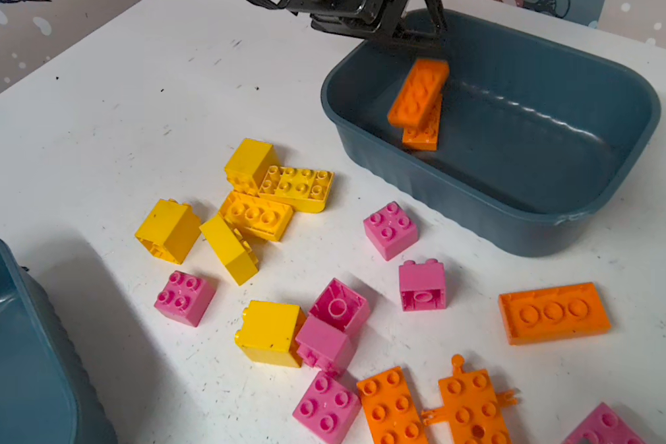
Input: Would the pink brick near <326, 411> make it through a 2 centimeters-wide passage?
Output: No
